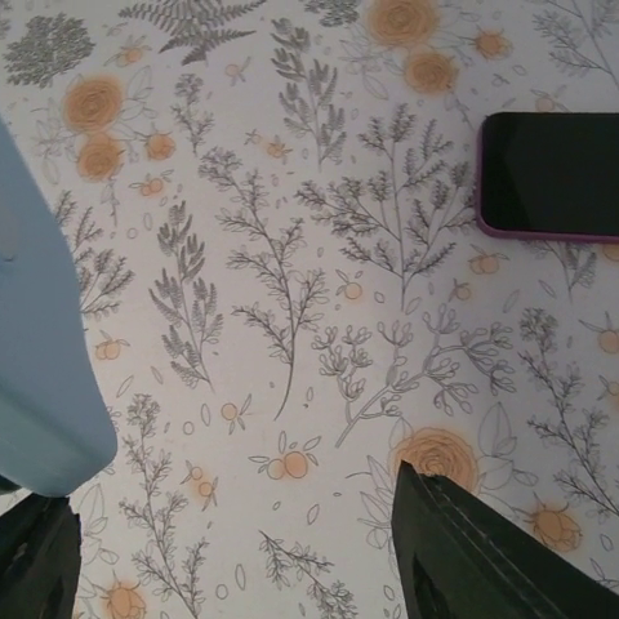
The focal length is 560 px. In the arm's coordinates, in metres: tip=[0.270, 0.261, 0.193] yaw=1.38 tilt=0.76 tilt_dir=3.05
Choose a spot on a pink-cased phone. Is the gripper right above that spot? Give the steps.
Pink-cased phone: pixel (520, 235)
Where the gripper would land: (289, 499)
Error right in the picture ≈ 0.119 m
Error up in the picture ≈ 0.126 m
Picture right, in the arm's axes = (cos(yaw), sin(yaw)) = (cos(1.38), sin(1.38)) = (0.190, 0.982)
Picture up, in the arm's axes = (-sin(yaw), cos(yaw)) = (-0.982, 0.190)
Move = error right × picture right + error up × picture up = 0.119 × (0.190, 0.982) + 0.126 × (-0.982, 0.190) = (-0.101, 0.141) m
Target = tip + move = (0.270, 0.261) + (-0.101, 0.141) = (0.169, 0.402) m
Length of the move = √((-0.101)² + 0.141²) = 0.173 m
Lined up (within 0.02 m)? 0.173 ≥ 0.02, so no
